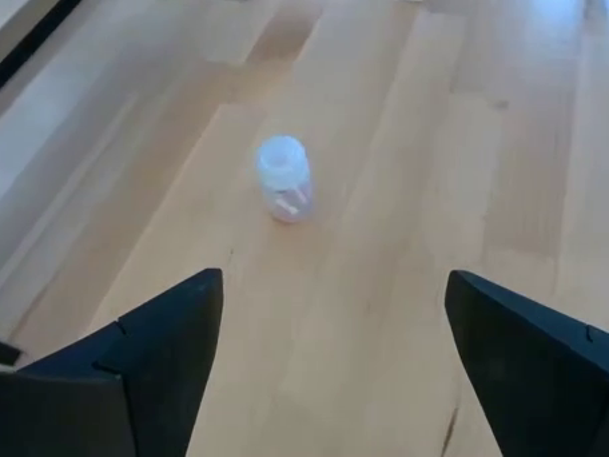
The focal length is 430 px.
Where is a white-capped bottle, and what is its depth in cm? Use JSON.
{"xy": [281, 177], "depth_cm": 27.2}
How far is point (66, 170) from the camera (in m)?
0.372
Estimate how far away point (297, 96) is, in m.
0.379
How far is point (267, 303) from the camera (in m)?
0.287
